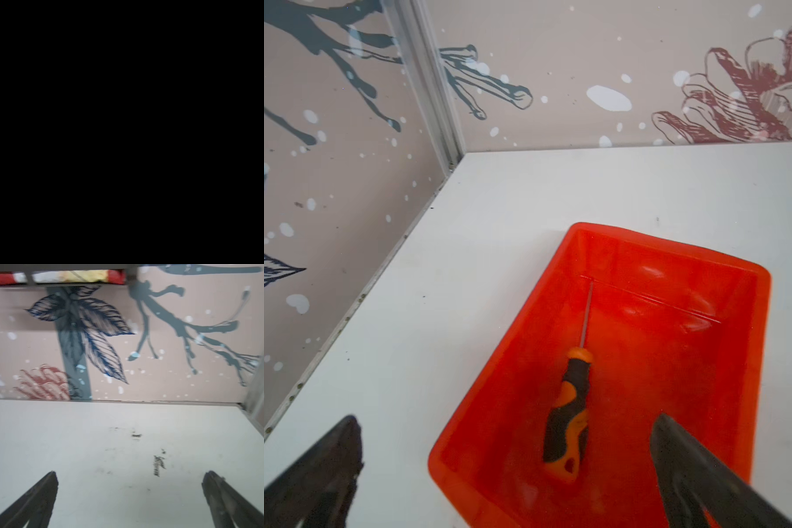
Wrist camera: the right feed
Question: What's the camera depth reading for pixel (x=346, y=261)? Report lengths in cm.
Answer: I'd estimate 36.3 cm.

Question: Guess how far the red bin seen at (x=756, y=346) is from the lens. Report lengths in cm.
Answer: 17.0 cm or so.

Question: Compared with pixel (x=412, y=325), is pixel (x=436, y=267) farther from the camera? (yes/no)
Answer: Yes

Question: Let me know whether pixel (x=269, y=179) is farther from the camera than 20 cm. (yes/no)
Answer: Yes

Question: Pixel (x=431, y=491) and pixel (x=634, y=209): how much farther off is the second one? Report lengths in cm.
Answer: It's 15.1 cm deeper.

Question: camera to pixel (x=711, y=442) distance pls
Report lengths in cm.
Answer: It's roughly 18.1 cm from the lens.

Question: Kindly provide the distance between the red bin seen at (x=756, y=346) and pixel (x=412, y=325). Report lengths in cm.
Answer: Approximately 26.1 cm.

